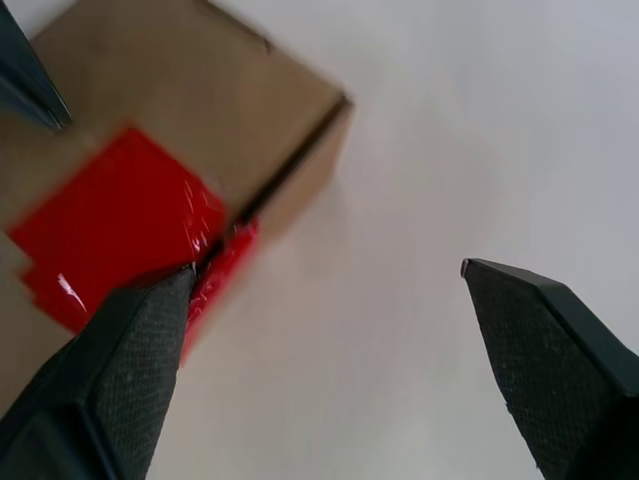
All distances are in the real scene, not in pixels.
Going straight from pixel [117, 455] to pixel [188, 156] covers 81mm.
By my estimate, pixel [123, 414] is 62mm from the camera.
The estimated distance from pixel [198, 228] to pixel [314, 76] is 63mm.
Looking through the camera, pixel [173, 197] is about 111mm away.
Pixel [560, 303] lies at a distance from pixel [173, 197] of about 97mm.
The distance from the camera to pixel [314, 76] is 128mm.
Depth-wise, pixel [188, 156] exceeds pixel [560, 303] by 47mm.
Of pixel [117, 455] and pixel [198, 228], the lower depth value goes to pixel [117, 455].
